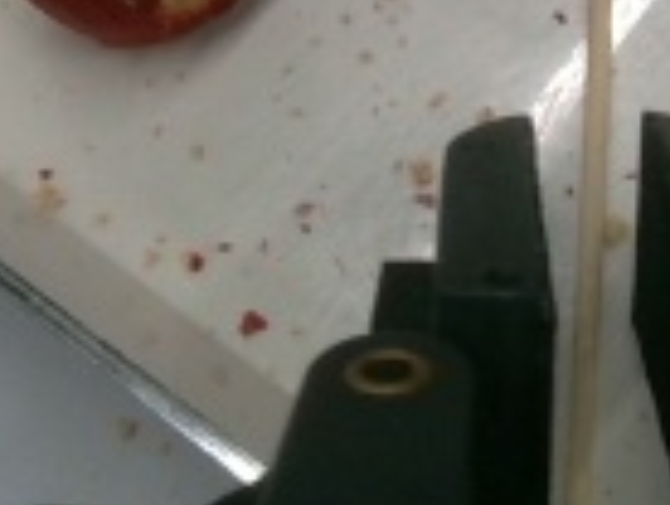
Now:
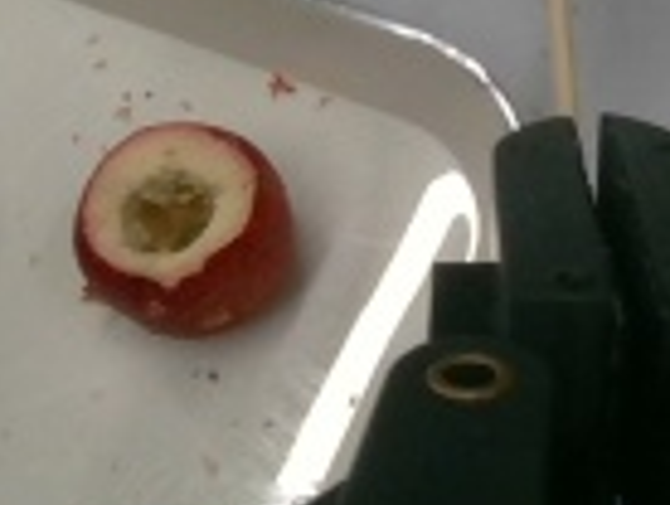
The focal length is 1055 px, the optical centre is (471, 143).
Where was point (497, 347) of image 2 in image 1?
on the gripper
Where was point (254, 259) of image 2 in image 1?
out of view
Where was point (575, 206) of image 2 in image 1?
on the gripper
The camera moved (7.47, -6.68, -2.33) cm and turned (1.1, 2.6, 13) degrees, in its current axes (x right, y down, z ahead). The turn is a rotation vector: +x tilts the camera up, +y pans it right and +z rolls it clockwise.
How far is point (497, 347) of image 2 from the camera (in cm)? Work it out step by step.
Match in image 1: it moves with the camera, so can't triangulate
Estimated depth ≈ 6.7 cm
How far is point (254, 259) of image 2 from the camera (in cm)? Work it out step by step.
Match in image 1: out of view, so can't triangulate
Estimated depth ≈ 14.8 cm
